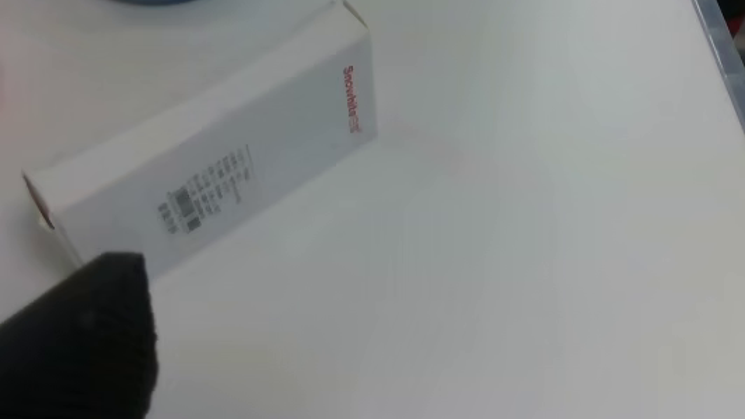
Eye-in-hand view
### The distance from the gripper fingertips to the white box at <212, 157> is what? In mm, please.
Approximately 266mm.

